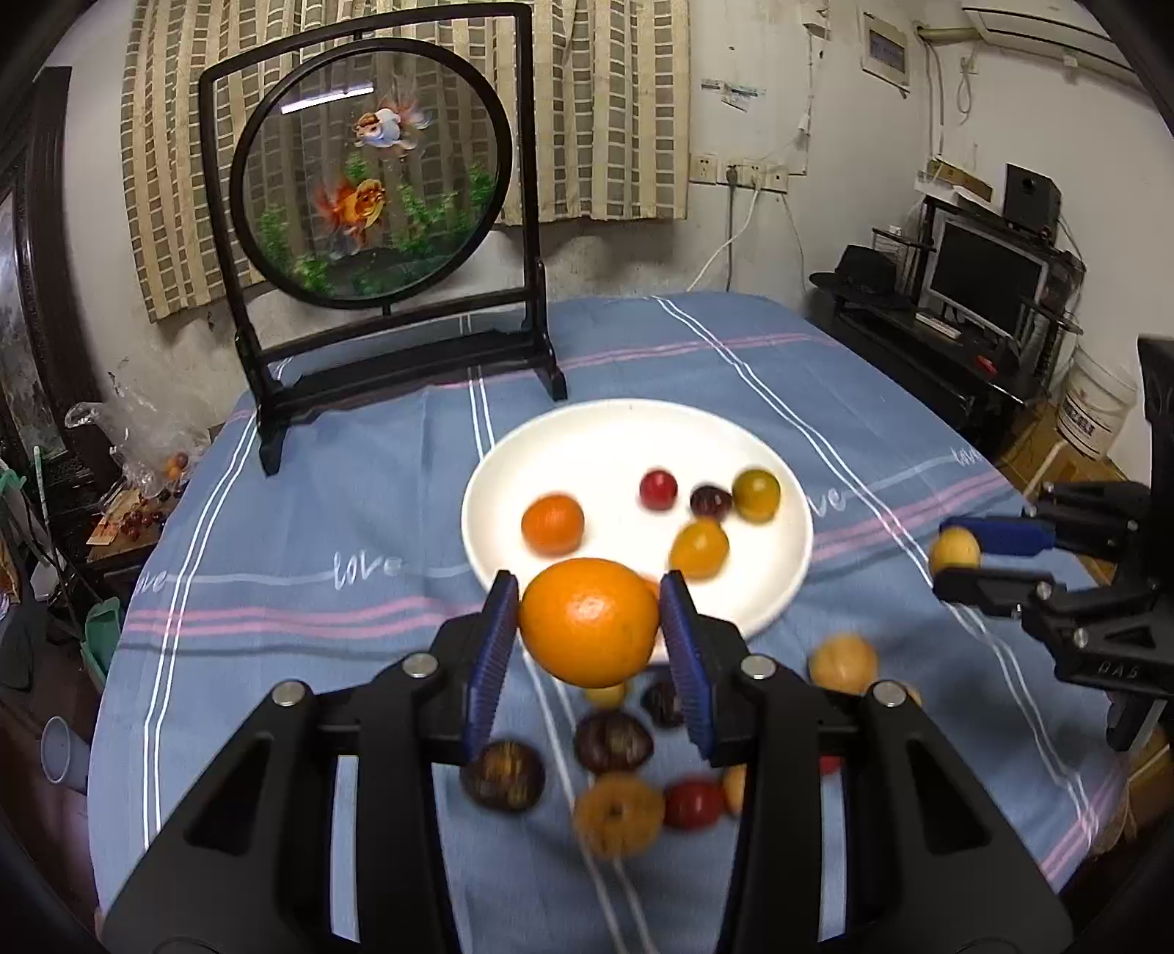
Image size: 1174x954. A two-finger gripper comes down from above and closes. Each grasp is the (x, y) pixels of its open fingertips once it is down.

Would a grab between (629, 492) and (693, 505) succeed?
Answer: No

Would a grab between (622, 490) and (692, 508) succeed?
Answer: No

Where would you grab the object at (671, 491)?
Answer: [[640, 520], [687, 486]]

